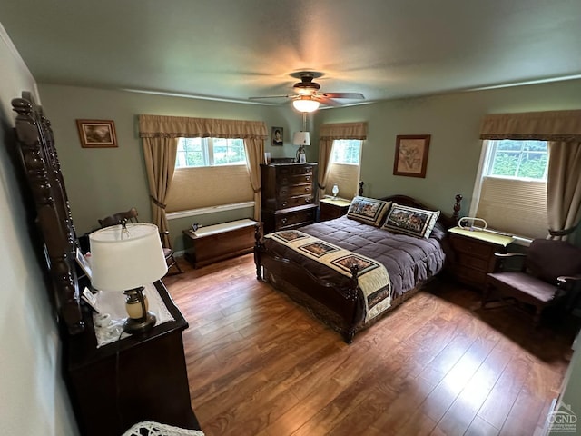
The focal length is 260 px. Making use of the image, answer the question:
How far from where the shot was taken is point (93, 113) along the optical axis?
3221 mm

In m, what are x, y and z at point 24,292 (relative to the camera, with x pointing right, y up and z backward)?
(-0.92, -0.26, -0.91)

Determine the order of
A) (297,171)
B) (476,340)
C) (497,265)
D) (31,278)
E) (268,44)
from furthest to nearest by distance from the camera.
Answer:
(297,171), (497,265), (476,340), (268,44), (31,278)

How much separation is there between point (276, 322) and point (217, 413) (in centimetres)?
101

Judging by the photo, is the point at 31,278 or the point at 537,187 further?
the point at 537,187

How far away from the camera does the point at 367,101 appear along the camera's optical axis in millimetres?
4180

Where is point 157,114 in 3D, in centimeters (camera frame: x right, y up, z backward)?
(-183, 142, -363)

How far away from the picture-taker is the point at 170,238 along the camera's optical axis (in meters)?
4.10

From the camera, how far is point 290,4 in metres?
1.21

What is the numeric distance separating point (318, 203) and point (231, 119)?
2376 millimetres

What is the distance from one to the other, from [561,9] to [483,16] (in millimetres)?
304

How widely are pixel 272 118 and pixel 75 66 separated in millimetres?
3028

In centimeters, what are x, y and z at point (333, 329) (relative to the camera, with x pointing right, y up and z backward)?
(43, -112, -266)

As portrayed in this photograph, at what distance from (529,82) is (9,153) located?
411 centimetres

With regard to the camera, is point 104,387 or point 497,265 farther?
point 497,265

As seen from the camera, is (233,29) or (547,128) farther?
(547,128)

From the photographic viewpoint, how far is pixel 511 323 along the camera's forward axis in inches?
108

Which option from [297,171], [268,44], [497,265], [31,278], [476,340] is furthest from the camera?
[297,171]

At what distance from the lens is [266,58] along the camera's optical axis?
2.01 metres

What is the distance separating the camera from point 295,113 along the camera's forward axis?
16.7ft

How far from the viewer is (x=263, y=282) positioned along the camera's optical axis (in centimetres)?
352

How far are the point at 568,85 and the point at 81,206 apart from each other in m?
5.55

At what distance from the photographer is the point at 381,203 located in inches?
160
